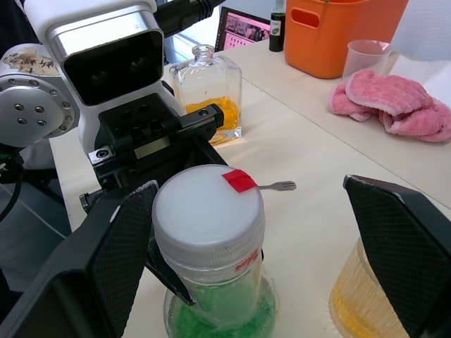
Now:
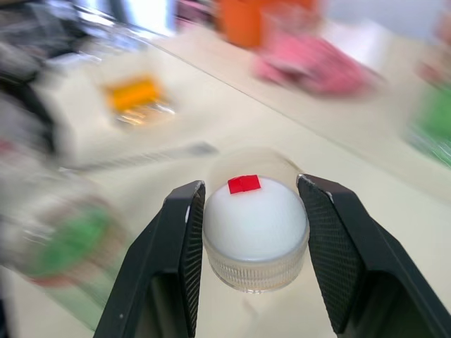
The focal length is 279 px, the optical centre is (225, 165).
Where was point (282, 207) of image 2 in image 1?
moved
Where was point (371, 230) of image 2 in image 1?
on the gripper
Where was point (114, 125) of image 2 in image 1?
hidden
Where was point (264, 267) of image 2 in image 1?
moved
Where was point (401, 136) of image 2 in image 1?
out of view
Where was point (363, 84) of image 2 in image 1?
out of view
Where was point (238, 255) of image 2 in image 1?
moved
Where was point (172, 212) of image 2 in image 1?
on the gripper
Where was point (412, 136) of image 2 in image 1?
out of view
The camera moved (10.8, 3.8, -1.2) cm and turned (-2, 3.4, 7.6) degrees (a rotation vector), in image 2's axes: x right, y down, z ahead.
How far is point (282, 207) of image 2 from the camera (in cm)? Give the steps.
Same point in image 1: it moved, so can't triangulate
Depth by eye ≈ 9.0 cm
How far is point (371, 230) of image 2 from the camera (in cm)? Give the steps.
Same point in image 1: it moves with the camera, so can't triangulate
Depth by eye ≈ 6.3 cm
